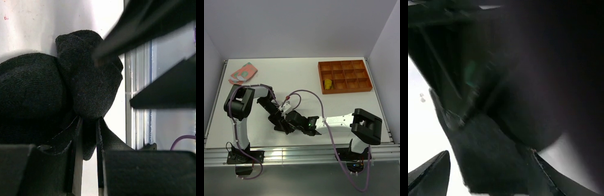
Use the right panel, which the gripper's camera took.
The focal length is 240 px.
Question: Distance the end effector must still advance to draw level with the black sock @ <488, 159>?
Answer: 0.007 meters

